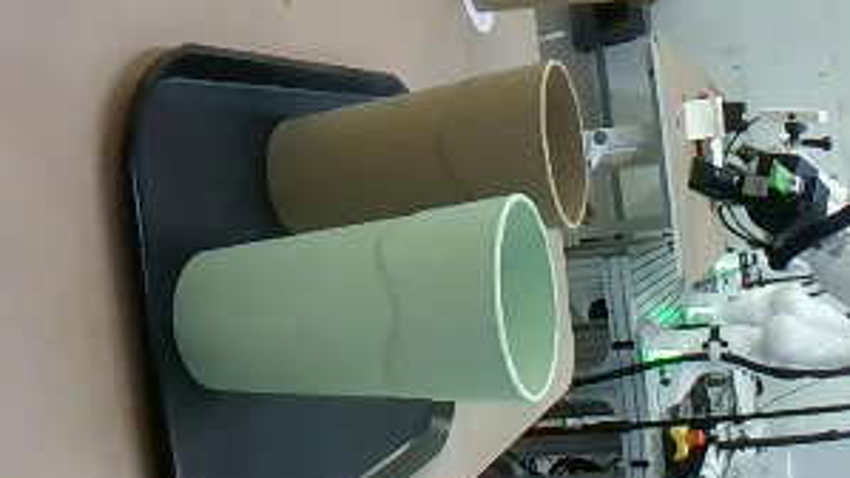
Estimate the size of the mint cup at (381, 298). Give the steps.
True size ≈ 17.1 cm
Opposite edges: (174, 298), (561, 298)
Size in pixels = 561 - 174 = 387 px
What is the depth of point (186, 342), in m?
0.440
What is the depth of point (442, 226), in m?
0.400
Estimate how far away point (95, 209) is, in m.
0.405
